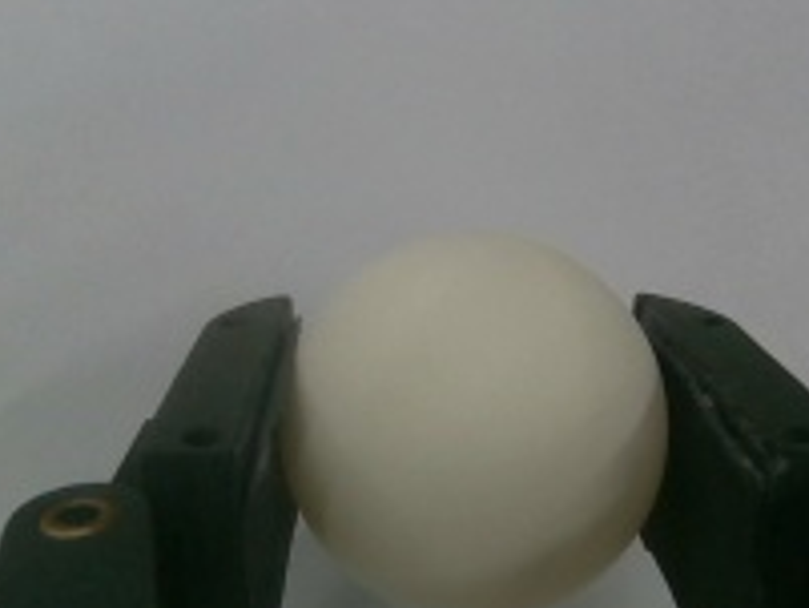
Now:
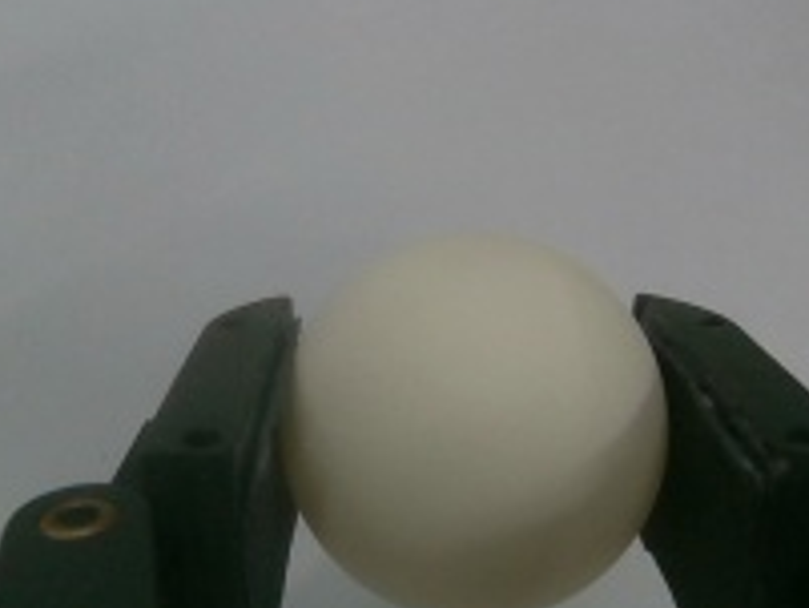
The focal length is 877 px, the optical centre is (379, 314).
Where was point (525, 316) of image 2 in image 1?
moved
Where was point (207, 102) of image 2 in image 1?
out of view
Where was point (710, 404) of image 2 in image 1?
on the gripper
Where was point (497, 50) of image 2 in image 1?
out of view
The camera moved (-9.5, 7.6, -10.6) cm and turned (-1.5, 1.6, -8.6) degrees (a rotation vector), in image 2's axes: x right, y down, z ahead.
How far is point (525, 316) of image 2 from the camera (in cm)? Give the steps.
Match in image 1: it moved, so can't triangulate
Depth by eye: about 7.1 cm
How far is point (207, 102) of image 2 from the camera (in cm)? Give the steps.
Match in image 1: out of view, so can't triangulate
Depth by eye: about 20.2 cm
